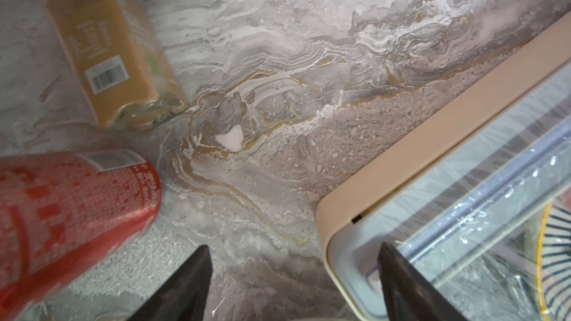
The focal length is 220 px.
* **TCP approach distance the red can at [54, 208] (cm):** 0.7
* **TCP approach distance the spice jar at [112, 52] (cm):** 7.0
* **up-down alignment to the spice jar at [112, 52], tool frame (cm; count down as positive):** -6.9
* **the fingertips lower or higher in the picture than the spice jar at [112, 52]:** lower
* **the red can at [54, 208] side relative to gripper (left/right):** left
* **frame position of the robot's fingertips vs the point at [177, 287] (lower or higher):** higher
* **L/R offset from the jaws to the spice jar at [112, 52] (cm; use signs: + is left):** +10.7
